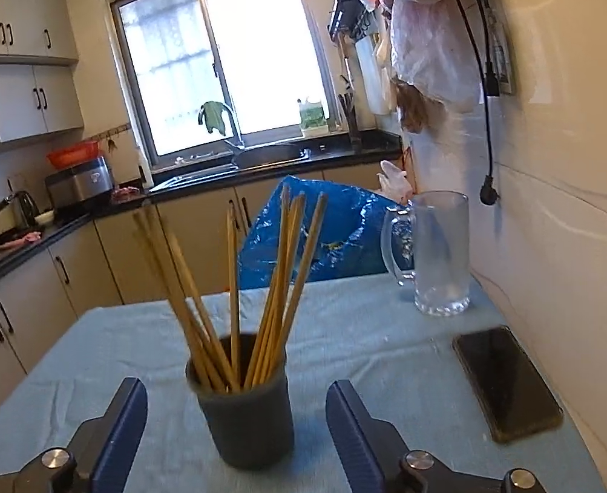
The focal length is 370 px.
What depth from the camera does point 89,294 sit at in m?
1.46

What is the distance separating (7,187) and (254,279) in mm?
1705

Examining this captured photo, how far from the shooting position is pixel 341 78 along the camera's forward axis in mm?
1784

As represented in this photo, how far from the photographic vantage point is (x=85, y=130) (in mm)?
1925

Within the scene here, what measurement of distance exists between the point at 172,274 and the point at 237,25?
6.668ft

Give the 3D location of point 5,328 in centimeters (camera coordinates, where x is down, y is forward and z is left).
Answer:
(25.5, 92.4, 98.6)

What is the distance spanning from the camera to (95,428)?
0.246 ft

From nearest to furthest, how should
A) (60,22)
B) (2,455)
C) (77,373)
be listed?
(2,455)
(77,373)
(60,22)

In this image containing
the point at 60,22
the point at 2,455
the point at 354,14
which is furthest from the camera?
the point at 60,22

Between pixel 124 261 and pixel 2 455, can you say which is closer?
pixel 2 455

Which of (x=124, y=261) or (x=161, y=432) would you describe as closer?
(x=161, y=432)

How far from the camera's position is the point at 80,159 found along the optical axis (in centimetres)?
175.7

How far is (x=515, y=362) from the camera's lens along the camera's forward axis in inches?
13.48

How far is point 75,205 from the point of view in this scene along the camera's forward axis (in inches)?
59.01

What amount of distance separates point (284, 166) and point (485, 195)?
3.173 ft

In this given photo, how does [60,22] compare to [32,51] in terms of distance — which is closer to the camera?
[32,51]

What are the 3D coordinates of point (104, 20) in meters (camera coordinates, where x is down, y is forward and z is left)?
(-1.415, 1.698, 1.094)

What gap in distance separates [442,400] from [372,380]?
80 millimetres

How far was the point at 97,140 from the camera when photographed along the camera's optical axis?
6.383 ft

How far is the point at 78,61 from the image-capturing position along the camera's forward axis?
1771mm

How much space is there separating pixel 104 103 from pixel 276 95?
101.9 cm

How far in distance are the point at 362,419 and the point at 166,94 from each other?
229.9cm

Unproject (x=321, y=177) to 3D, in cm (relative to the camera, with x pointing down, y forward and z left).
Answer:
(-27.8, 149.0, -7.5)
